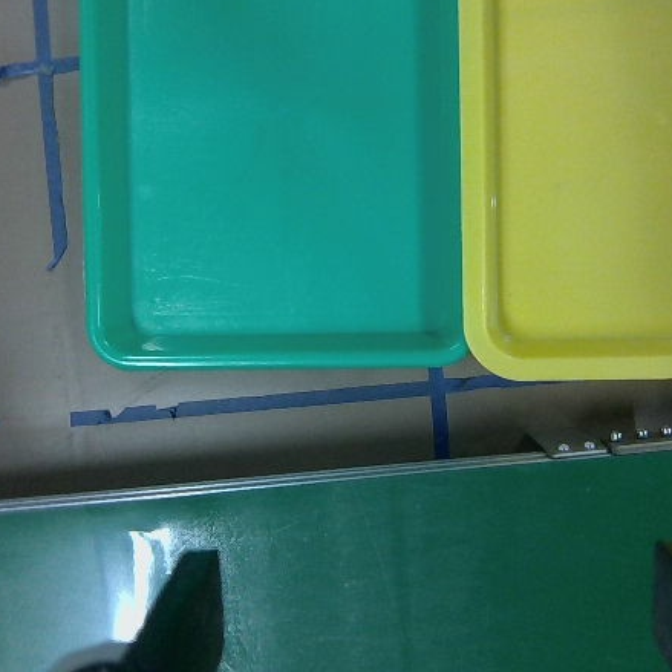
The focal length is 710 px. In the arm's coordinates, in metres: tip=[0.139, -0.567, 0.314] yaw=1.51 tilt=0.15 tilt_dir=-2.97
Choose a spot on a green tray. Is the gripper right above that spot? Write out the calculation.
Green tray: at (273, 182)
Going straight down, the gripper lands at: (417, 409)
Offset right in the image ≈ -0.091 m
Offset up in the image ≈ 0.152 m
Image right, in the arm's axes = (cos(yaw), sin(yaw)) = (cos(1.51), sin(1.51)) = (0.061, 0.998)
Image up, in the arm's axes = (-sin(yaw), cos(yaw)) = (-0.998, 0.061)
Move = offset right × image right + offset up × image up = -0.091 × (0.061, 0.998) + 0.152 × (-0.998, 0.061) = (-0.157, -0.082) m
New position = tip + move = (0.139, -0.567) + (-0.157, -0.082) = (-0.018, -0.649) m
Distance to move = √((-0.157)² + (-0.082)²) = 0.177 m
Lined up (within 0.02 m)? 0.177 ≥ 0.02, so no
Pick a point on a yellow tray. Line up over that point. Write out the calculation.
Yellow tray: at (663, 89)
Going straight down, the gripper lands at: (417, 409)
Offset right in the image ≈ 0.164 m
Offset up in the image ≈ 0.205 m
Image right, in the arm's axes = (cos(yaw), sin(yaw)) = (cos(1.51), sin(1.51)) = (0.061, 0.998)
Image up, in the arm's axes = (-sin(yaw), cos(yaw)) = (-0.998, 0.061)
Move = offset right × image right + offset up × image up = 0.164 × (0.061, 0.998) + 0.205 × (-0.998, 0.061) = (-0.195, 0.176) m
New position = tip + move = (0.139, -0.567) + (-0.195, 0.176) = (-0.056, -0.391) m
Distance to move = √((-0.195)² + 0.176²) = 0.263 m
Already lined up (within 0.02 m)? 0.263 ≥ 0.02, so no
